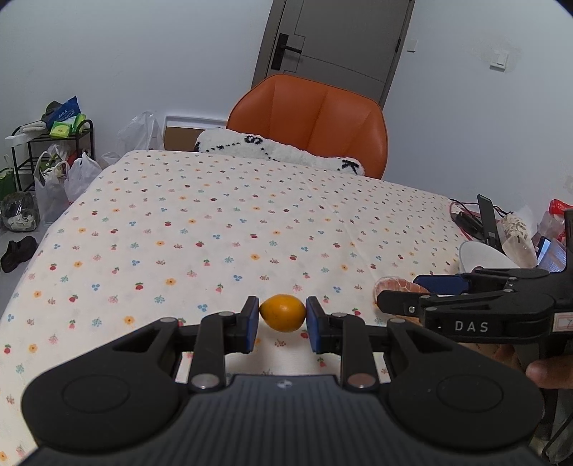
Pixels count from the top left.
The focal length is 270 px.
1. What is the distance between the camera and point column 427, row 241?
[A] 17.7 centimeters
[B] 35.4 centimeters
B
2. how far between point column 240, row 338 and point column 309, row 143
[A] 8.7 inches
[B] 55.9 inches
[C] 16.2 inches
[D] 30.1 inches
D
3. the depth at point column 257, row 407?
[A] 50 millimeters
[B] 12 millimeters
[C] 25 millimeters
A
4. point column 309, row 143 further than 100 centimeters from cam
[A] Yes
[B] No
B
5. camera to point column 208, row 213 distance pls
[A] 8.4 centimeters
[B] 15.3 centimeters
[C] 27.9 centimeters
C
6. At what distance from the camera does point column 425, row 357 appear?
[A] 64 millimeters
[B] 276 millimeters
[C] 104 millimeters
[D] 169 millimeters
A
